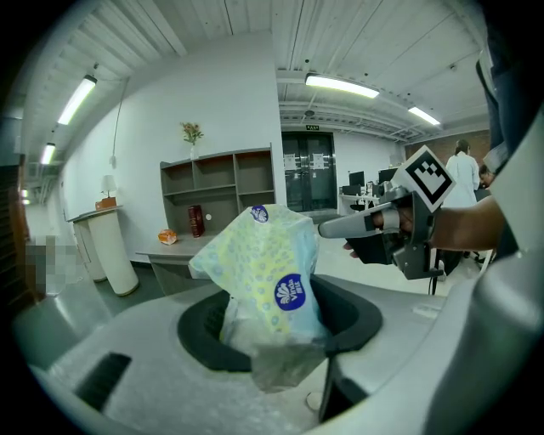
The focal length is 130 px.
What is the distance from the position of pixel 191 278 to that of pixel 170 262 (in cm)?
57.6

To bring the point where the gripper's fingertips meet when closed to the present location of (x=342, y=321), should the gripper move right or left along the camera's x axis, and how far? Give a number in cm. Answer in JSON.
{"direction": "right", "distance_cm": 4.0}

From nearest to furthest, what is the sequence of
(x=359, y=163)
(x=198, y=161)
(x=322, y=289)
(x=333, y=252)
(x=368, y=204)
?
(x=322, y=289) → (x=198, y=161) → (x=333, y=252) → (x=368, y=204) → (x=359, y=163)

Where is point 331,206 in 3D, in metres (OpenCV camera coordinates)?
(1.737, -0.291, 3.679)

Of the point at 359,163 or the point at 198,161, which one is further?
the point at 359,163

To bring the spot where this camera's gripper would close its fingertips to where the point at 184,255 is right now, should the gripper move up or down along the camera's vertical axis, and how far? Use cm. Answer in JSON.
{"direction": "down", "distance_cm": 15.3}

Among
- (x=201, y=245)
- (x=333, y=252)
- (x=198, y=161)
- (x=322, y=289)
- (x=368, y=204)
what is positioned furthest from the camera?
(x=368, y=204)

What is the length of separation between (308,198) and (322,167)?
3.251ft

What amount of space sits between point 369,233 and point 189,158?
1.22 m

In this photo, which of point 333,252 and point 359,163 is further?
point 359,163

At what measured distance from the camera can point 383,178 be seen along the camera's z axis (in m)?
1.92

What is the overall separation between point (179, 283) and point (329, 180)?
393.5 centimetres

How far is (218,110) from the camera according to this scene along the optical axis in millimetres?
824

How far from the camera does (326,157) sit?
3.38m

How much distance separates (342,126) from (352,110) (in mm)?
802

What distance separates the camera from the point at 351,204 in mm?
3421

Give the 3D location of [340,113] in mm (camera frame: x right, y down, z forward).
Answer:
(1471, -2306, 2216)

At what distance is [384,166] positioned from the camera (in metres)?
3.31

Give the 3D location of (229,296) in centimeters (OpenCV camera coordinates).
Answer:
(-3.8, 6.7, 9.5)

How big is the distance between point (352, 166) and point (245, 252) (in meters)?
4.27

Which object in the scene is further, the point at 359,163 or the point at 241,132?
the point at 359,163

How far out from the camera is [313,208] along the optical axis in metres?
3.68

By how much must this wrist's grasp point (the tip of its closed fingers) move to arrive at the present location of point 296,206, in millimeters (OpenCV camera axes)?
(624, -332, 3560)

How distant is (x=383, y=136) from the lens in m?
2.88

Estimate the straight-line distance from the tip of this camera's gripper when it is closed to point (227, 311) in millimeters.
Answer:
58

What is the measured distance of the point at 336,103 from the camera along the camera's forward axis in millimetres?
2039

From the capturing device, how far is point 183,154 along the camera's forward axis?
34.91 inches
